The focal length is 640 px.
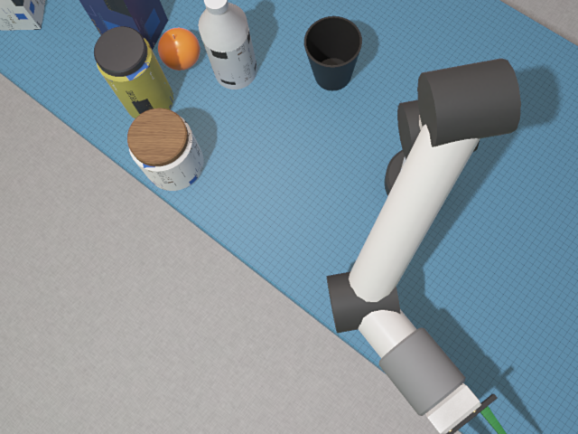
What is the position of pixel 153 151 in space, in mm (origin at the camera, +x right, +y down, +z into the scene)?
(-181, -88, 858)

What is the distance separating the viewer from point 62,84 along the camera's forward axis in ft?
3.346

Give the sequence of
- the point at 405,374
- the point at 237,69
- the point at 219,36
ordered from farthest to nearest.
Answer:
the point at 237,69 → the point at 219,36 → the point at 405,374

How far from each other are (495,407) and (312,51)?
1.831 ft

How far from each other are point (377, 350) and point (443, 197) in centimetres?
20.8

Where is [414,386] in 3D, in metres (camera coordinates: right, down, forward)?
(0.139, 0.189, 0.715)

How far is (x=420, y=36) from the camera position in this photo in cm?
100.2

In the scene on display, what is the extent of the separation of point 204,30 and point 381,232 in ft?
1.274

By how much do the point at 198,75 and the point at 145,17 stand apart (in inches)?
4.51

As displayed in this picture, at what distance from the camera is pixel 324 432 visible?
1741 millimetres

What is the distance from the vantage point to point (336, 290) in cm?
75.2

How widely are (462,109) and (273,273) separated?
0.416 metres

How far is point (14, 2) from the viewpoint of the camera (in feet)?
3.219

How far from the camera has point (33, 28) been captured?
41.28 inches

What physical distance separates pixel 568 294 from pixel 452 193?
20.8cm

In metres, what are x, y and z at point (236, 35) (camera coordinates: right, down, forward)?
(-0.072, -0.246, 0.872)

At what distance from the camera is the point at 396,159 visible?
2.981ft

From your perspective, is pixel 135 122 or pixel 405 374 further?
pixel 135 122

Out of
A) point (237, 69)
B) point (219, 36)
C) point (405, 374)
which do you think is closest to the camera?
point (405, 374)

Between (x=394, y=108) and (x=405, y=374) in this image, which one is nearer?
(x=405, y=374)

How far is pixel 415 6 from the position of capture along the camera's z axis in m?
1.018

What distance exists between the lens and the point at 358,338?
87.5 centimetres
